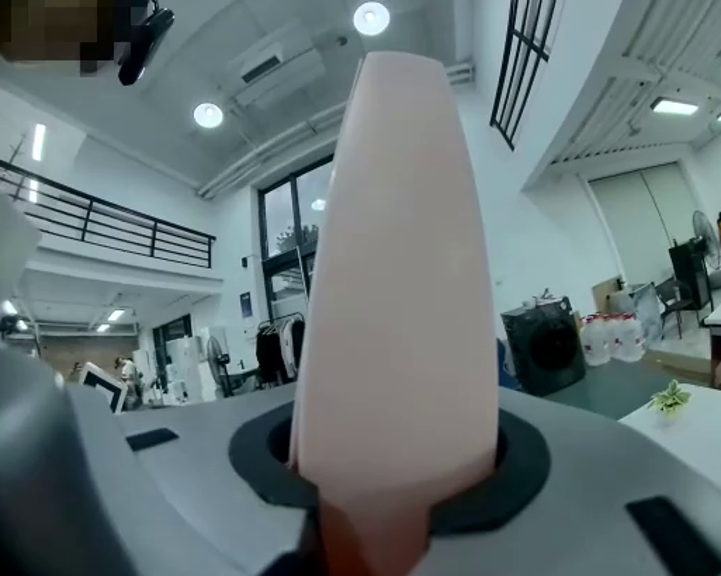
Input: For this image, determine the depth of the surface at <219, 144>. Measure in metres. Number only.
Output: 3.93
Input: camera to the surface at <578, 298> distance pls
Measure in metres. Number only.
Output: 2.03
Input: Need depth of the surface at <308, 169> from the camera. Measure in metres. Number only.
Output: 4.09
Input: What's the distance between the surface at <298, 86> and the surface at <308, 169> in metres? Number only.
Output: 1.64
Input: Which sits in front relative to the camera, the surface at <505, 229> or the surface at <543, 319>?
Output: surface at <543, 319>
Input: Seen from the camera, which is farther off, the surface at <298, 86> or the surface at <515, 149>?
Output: surface at <298, 86>
